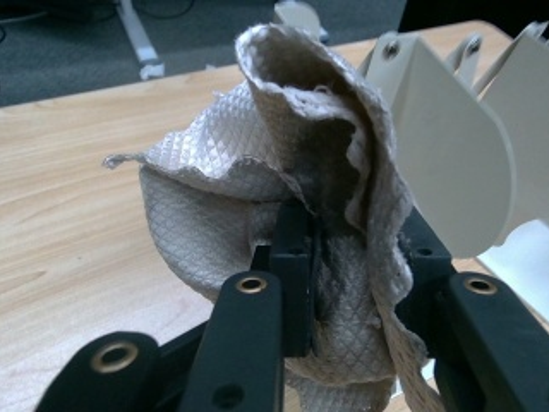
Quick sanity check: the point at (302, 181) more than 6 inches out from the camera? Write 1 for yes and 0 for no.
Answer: 0
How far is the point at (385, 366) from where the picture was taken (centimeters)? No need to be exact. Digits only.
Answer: 8
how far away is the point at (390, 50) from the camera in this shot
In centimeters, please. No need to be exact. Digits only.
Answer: 19
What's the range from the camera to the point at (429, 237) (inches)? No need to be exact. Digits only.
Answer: 3
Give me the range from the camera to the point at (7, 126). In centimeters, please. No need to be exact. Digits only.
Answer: 33
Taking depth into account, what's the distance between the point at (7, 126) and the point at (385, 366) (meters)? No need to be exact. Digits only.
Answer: 0.36
